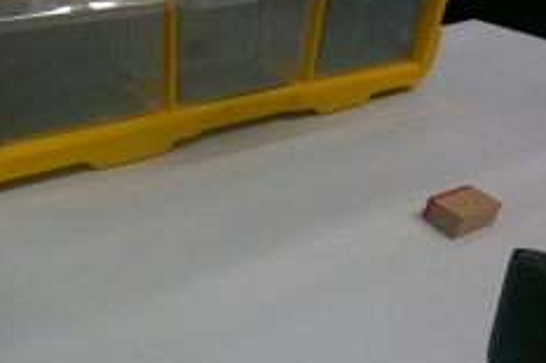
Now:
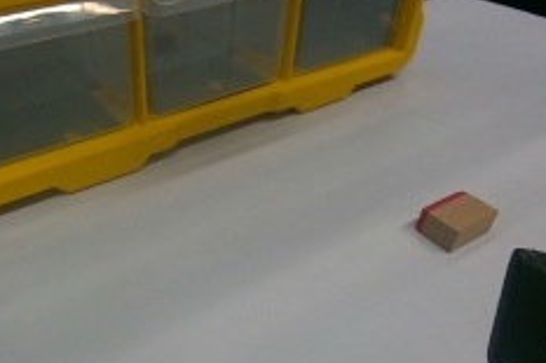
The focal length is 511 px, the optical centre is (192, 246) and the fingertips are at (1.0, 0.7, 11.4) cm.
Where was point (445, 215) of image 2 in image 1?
[451, 204]
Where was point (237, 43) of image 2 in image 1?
[263, 49]
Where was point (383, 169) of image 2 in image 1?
[394, 166]
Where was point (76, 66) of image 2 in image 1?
[111, 58]
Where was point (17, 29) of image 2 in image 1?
[63, 10]
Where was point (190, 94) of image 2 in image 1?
[216, 89]
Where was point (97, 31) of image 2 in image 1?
[134, 20]
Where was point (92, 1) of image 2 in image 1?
out of view
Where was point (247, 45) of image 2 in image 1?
[272, 51]
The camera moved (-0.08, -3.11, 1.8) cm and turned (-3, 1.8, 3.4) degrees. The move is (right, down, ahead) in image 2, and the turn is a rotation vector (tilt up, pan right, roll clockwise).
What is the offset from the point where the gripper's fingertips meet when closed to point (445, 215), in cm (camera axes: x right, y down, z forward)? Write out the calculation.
In image 1: (451, 204)
Lens distortion: small
With the camera's turn undone = (451, 204) rotated by (3, -1.8, -3.4) degrees = (429, 163)
Disparity in y = 163 − 215 = -52 px
Pixels from centre = 163 − 246 = -83 px
Depth = (focal length × move down − pixels from centre × move ahead) ÷ disparity = (511 × (-3.11) − (-83) × 1.8) ÷ (-52) = (-1589.21 − (-149.4)) ÷ (-52) = -1439.81 ÷ (-52) = 27.7 cm
Right of the camera = (x − centre x) × depth ÷ focal length = (445 − 192) × 27.7 ÷ 511 = 13.7 cm
Down from the camera = (y − centre y) × depth ÷ focal length = (215 − 246) × 27.7 ÷ 511 = -1.7 cm
Offset = (right, down, depth) − fingertips = (13.7, -1.7, 27.7) − (1.0, 0.7, 11.4) = (12.7, -2.4, 16.3) cm
Between the fingers? no
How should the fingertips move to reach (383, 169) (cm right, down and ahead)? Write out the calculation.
In image 1: (394, 166)
Lens distortion: small
With the camera's turn undone = (394, 166) rotated by (3, -1.8, -3.4) degrees = (372, 128)
Disparity in y = 128 − 169 = -41 px
Pixels from centre = 128 − 246 = -118 px
Depth = (focal length × move down − pixels from centre × move ahead) ÷ disparity = (511 × (-3.11) − (-118) × 1.8) ÷ (-41) = (-1589.21 − (-212.4)) ÷ (-41) = -1376.81 ÷ (-41) = 33.6 cm
Right of the camera = (x − centre x) × depth ÷ focal length = (383 − 192) × 33.6 ÷ 511 = 12.6 cm
Down from the camera = (y − centre y) × depth ÷ focal length = (169 − 246) × 33.6 ÷ 511 = -5.1 cm
Offset = (right, down, depth) − fingertips = (12.6, -5.1, 33.6) − (1.0, 0.7, 11.4) = (11.6, -5.8, 22.2) cm
Between the fingers? no
